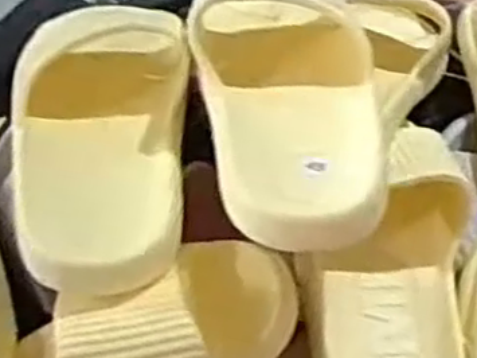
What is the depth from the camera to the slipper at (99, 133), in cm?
58.8
